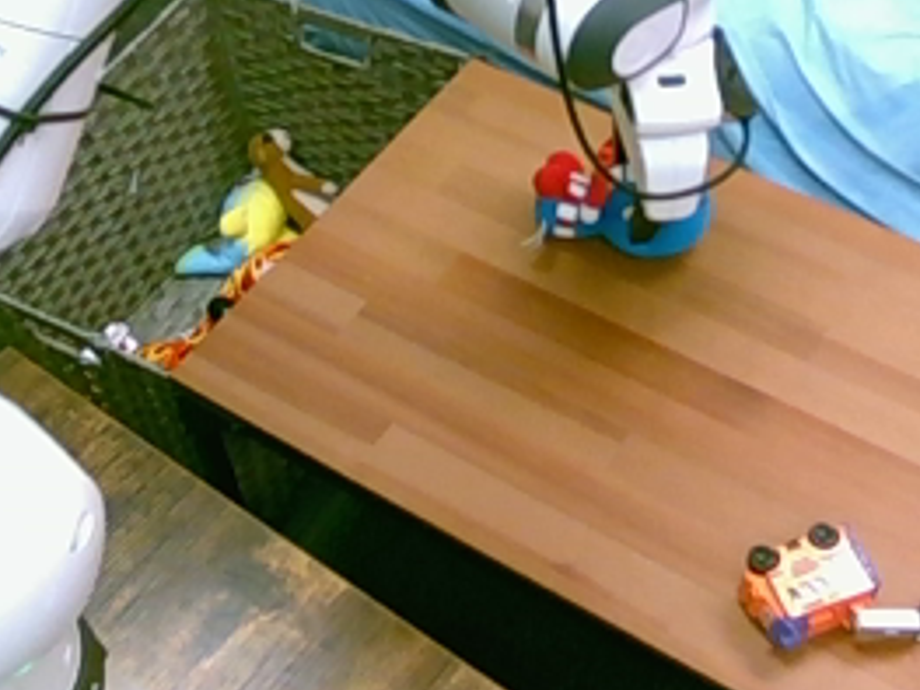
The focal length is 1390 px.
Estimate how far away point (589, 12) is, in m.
0.886
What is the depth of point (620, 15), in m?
0.886
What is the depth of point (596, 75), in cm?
90.4
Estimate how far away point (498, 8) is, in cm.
92.1
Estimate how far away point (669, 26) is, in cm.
91.9
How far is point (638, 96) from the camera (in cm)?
99.3
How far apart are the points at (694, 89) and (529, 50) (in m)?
0.139
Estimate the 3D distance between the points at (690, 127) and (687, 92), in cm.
2.6
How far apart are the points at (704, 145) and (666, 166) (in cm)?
3.2
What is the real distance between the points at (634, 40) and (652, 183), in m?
0.160
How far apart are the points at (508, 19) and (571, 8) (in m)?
0.050
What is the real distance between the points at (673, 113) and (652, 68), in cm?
6.5
